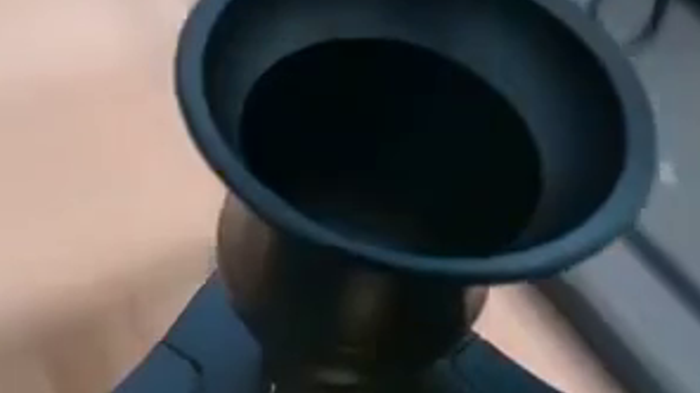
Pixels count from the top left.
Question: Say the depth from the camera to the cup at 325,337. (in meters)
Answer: approx. 0.07 m

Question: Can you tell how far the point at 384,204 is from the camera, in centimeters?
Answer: approx. 10 cm

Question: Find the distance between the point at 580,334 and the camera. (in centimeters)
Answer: approx. 47 cm

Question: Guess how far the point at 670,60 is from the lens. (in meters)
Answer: approx. 2.23 m

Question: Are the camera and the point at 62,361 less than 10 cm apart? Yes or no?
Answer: no

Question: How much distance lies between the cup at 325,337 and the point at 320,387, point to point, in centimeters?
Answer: approx. 1 cm

